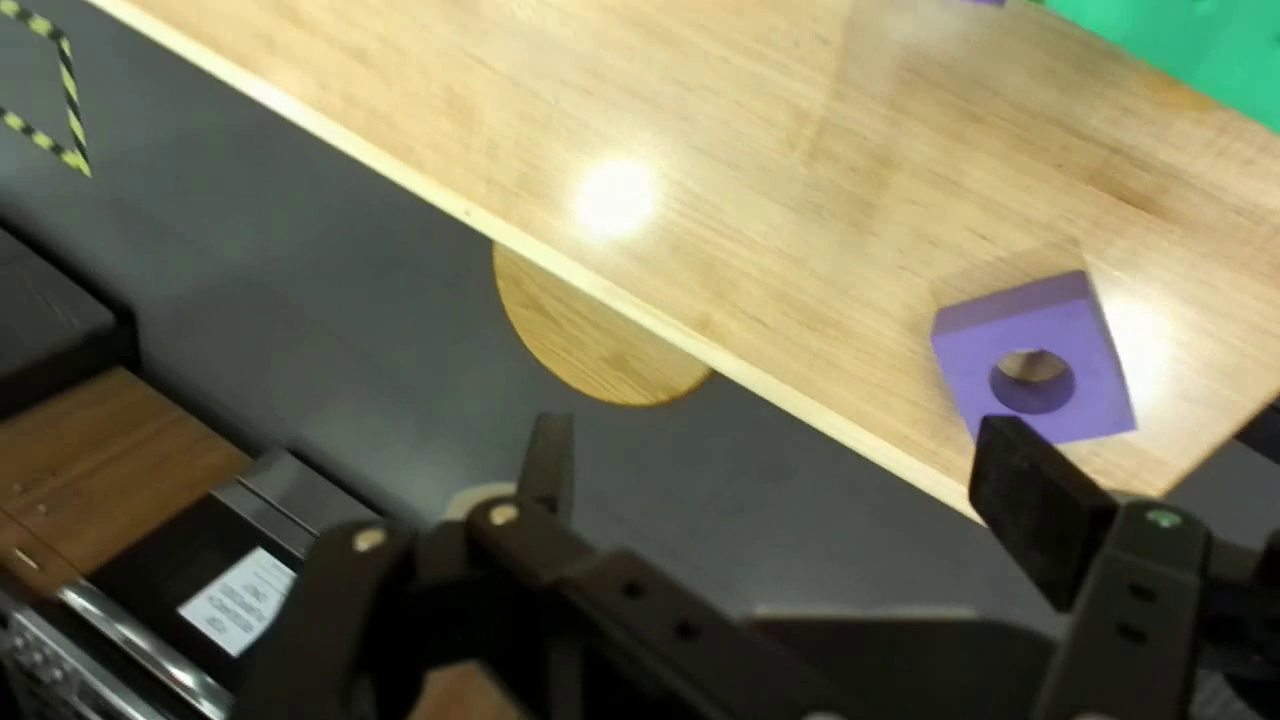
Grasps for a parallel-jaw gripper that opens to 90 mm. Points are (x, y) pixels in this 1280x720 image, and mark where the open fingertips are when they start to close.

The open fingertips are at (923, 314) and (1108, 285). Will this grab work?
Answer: Yes

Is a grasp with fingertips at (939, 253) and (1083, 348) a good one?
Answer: No

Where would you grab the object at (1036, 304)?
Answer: [[968, 279], [1006, 411]]

